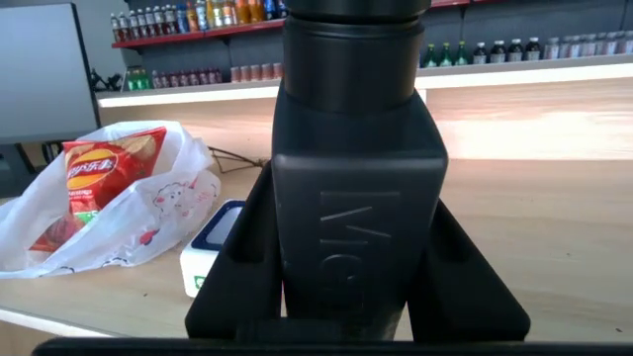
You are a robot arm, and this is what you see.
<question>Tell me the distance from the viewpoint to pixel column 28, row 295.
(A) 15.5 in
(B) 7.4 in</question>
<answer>A</answer>
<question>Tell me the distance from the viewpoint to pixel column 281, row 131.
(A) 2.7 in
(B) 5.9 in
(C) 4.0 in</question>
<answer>A</answer>
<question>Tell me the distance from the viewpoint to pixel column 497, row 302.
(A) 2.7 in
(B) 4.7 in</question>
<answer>A</answer>
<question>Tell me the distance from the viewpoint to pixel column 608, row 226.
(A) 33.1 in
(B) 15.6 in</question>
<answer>B</answer>
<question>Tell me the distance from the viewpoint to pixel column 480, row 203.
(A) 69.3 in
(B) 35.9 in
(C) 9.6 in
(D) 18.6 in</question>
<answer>D</answer>
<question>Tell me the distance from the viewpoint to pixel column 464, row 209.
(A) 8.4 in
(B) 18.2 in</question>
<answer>B</answer>
